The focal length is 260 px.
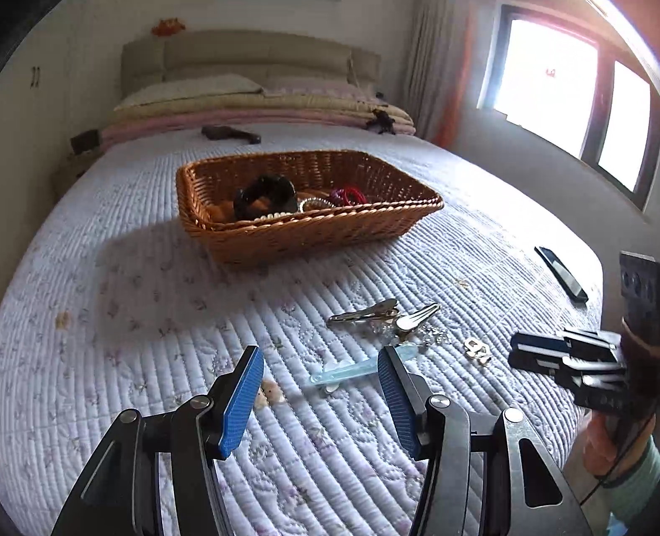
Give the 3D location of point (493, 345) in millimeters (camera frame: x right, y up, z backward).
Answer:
(158, -72, -206)

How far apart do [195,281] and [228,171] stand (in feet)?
0.546

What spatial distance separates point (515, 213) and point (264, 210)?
699mm

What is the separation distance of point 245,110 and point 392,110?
88.3 centimetres

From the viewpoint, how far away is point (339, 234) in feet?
0.845

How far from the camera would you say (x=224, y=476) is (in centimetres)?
9.8

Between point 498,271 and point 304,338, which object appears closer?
point 304,338

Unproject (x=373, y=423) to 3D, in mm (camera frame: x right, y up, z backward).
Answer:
(28, -97, -140)

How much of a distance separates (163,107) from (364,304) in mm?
1166

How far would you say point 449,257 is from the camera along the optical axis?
0.313 m

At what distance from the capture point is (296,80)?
3.707 ft

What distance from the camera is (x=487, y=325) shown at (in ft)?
0.738

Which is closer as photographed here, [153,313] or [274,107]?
[153,313]

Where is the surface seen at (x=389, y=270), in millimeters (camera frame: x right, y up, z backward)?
(62, -3, -266)

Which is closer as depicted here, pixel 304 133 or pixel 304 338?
pixel 304 338

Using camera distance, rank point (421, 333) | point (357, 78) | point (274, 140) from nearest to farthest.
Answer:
point (421, 333), point (274, 140), point (357, 78)

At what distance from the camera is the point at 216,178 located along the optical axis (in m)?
0.296

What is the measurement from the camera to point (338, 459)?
0.119 m

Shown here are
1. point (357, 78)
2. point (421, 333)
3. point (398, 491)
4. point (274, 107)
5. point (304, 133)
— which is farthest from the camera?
point (357, 78)

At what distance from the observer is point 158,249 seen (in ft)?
0.764

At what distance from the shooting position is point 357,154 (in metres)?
0.389

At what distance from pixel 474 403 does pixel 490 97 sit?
2308 mm

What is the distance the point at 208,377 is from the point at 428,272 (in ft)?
0.786
